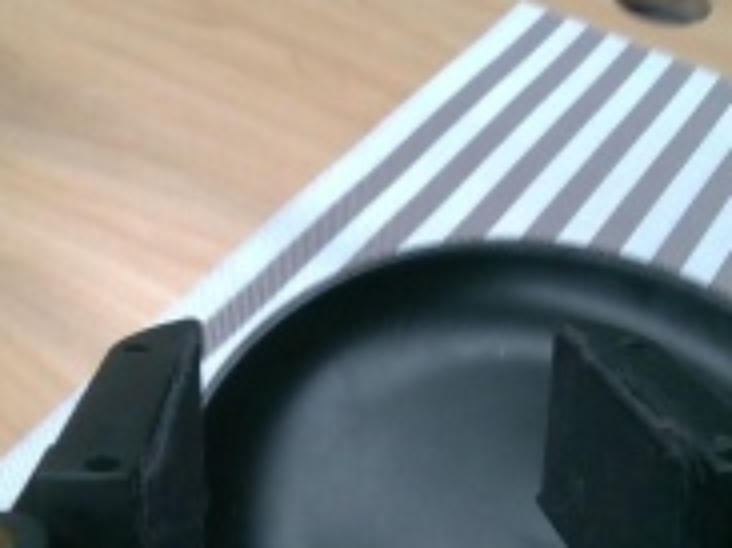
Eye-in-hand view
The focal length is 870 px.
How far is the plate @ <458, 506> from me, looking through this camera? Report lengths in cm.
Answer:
25.6 cm
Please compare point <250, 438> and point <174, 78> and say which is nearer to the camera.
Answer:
Point <250, 438>
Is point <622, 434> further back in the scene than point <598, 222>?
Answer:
No
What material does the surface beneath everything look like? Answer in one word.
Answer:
Wood
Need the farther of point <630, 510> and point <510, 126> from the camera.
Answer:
Point <510, 126>
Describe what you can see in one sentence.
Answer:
A round, dark, shallow dish or pan sits on a grey and white striped mat on a light wood-grain surface, with two black gripper fingers in the foreground.
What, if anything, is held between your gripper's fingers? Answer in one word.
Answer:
Nothing
